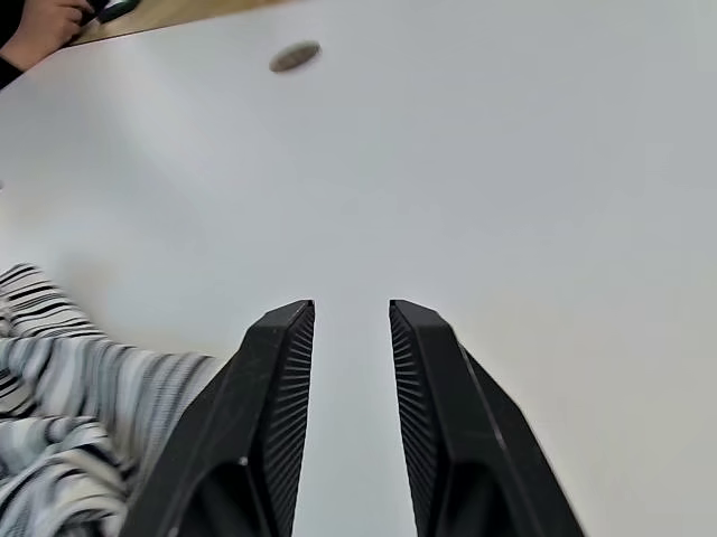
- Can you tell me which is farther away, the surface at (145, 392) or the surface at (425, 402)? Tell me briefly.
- It would be the surface at (145, 392).
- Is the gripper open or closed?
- It is open.
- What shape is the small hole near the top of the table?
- It is a rounded, elongated oval.
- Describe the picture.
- A black two-fingered gripper points at a mostly bare white surface, with crumpled striped fabric at the left and part of a person's hand in the top-left corner.
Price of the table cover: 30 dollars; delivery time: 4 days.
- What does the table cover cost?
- 30 dollars
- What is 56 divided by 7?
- It is 8.
